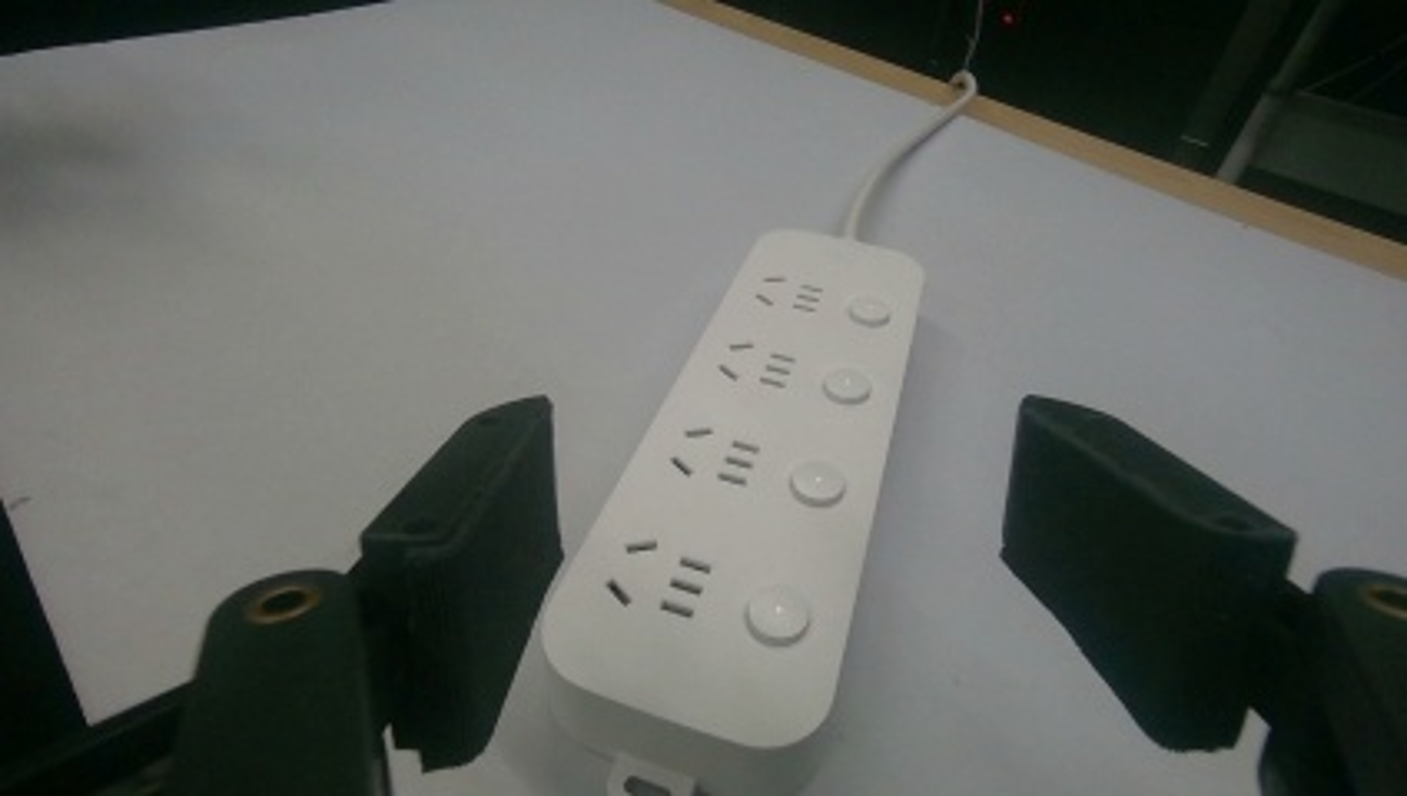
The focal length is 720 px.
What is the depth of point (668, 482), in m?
0.192
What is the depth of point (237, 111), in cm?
41.7
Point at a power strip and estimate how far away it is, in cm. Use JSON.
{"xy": [695, 625], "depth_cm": 16.2}
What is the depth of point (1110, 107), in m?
1.701
